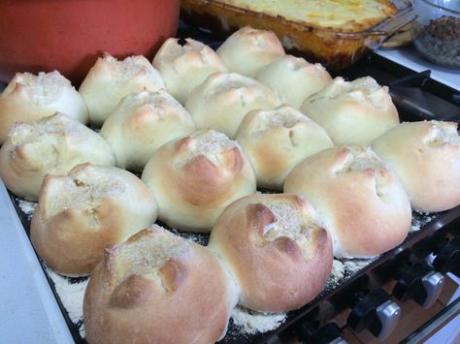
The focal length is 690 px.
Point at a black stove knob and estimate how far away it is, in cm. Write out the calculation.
Pixel: (419, 284)
Edges: (393, 288), (443, 282)
Apparent span = √((443 - 393)² + (288 - 282)²) = 50 px
Physical span ≈ 3.7 cm
Depth = focal length · physical span / apparent span = 690 · 3.7 / 50 = 51.1 cm
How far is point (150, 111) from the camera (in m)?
0.549
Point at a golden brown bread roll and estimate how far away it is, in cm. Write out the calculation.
Pixel: (88, 216)
Edges: (35, 248), (143, 183)
Apparent span = √((143 - 35)² + (248 - 183)²) = 126 px
Physical span ≈ 8.7 cm
Depth = focal length · physical span / apparent span = 690 · 8.7 / 126 = 47.6 cm
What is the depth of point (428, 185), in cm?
52.8
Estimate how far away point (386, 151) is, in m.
0.551
